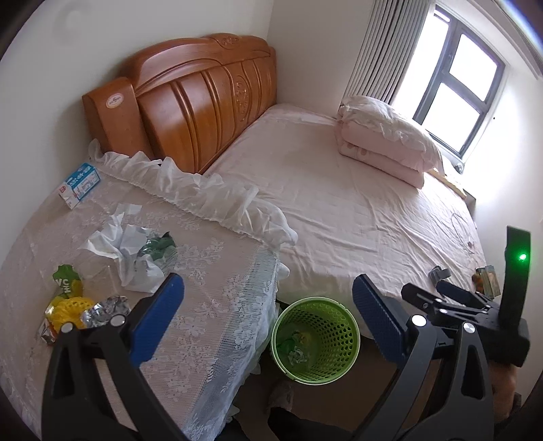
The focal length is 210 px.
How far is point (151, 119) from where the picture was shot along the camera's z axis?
497mm

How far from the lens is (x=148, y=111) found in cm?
47.9

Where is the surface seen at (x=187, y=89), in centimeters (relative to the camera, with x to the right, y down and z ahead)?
(-28.9, -47.2, 60.2)

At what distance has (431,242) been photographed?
0.847 metres

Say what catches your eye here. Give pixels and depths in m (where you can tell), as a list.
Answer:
- blue-and-white box (79, 185)
- lace-covered table (210, 271)
- foil wad (105, 310): 0.189 m
- yellow wrapper (68, 311)

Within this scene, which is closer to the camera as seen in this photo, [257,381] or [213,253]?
[213,253]

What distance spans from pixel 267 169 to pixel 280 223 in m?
0.641

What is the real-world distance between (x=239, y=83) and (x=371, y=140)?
779 mm

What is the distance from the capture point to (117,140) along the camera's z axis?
426 mm

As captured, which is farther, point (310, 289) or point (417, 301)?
point (310, 289)

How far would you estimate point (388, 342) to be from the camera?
0.068 metres

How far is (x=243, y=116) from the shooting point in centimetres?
106.0

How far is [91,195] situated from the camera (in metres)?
0.341

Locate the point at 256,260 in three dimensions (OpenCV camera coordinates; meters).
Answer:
(-0.017, 0.061, 0.321)

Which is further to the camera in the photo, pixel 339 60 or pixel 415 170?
pixel 339 60

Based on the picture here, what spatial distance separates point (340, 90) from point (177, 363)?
6.049 ft

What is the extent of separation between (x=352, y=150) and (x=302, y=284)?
0.880m

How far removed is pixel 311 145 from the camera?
1180 mm
